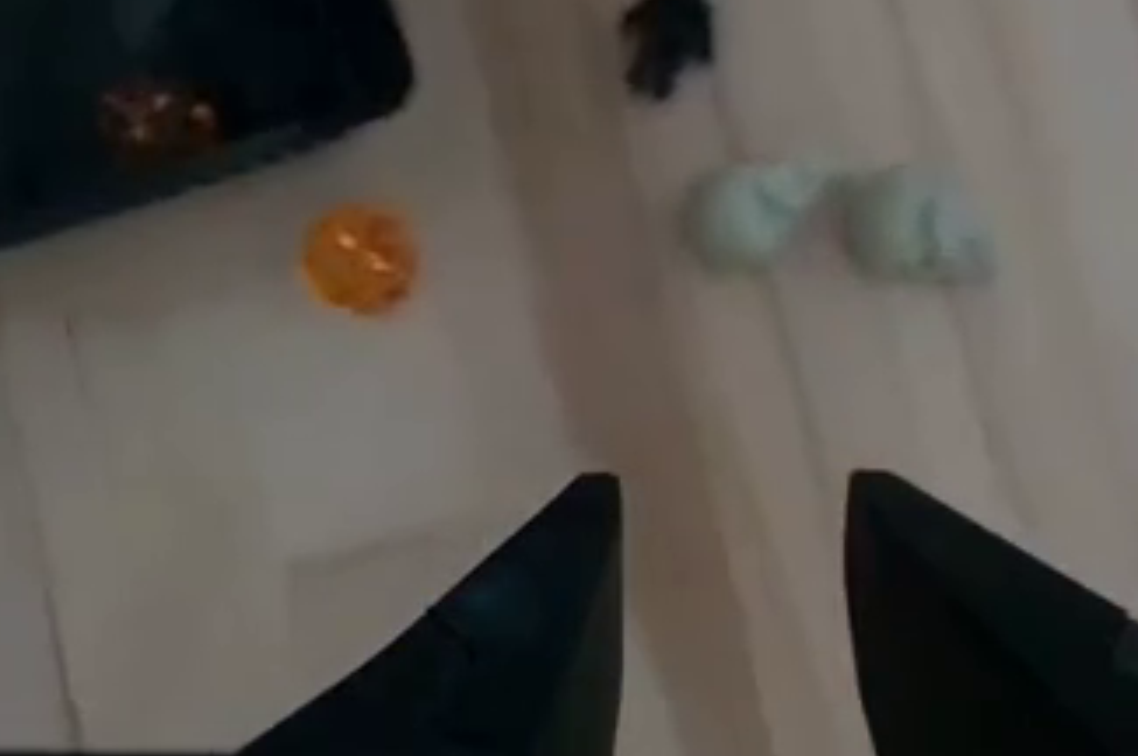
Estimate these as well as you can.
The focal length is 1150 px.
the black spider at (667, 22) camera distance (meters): 0.242
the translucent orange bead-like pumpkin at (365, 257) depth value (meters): 0.234
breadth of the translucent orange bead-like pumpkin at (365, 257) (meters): 0.023
